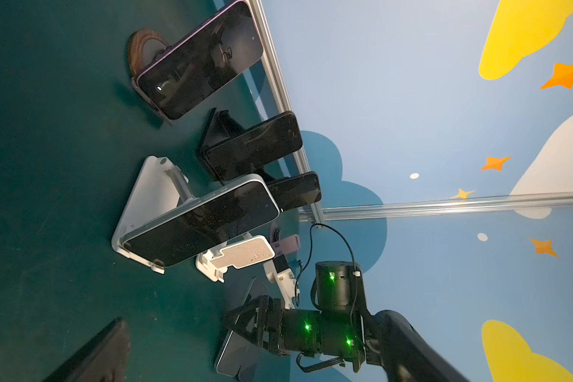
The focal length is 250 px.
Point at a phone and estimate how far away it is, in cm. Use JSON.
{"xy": [221, 48], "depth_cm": 27.0}
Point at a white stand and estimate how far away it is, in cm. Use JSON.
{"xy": [159, 190], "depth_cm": 28.8}
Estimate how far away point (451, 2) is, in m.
0.43
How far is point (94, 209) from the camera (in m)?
0.23
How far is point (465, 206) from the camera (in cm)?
80.8
